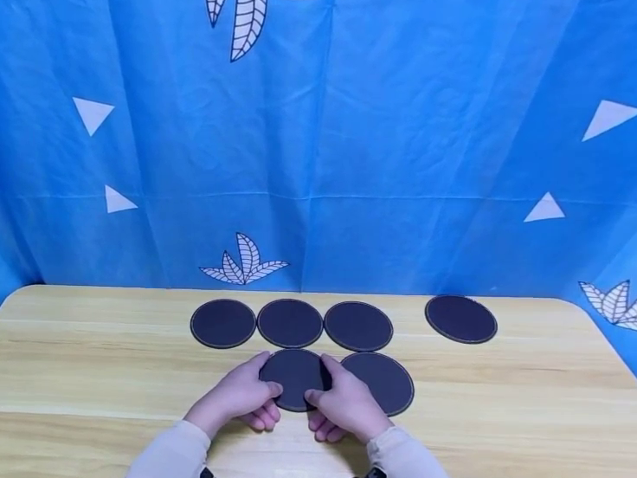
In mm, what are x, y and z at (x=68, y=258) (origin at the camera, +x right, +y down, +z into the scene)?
(-437, 36, 649)

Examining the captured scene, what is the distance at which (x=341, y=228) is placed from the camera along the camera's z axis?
654 millimetres

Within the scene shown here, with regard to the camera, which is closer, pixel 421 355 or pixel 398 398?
pixel 398 398

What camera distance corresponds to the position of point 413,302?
75.2 centimetres

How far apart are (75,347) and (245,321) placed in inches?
11.00

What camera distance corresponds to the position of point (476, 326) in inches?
28.37

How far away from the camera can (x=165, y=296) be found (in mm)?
696

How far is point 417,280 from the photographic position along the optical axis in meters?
0.76

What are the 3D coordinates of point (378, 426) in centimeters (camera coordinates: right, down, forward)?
(6.5, 23.3, 46.6)

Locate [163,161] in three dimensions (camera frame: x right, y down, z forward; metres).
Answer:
(-0.212, -0.120, 0.539)

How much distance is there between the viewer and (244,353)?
618mm

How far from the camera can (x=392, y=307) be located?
0.73m

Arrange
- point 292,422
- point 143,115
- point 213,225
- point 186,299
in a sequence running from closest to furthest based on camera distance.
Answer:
point 143,115 < point 292,422 < point 213,225 < point 186,299

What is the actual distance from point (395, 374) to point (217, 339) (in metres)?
0.28

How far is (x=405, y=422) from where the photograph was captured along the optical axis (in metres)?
0.57

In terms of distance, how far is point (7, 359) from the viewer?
0.55 metres

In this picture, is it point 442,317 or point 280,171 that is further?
point 442,317

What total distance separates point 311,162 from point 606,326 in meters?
0.58

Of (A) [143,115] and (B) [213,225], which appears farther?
(B) [213,225]

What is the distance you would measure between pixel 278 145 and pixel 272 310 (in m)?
0.31

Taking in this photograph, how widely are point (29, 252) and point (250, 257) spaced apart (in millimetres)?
401

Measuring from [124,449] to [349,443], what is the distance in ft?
0.95

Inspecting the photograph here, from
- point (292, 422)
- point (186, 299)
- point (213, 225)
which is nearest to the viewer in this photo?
point (292, 422)
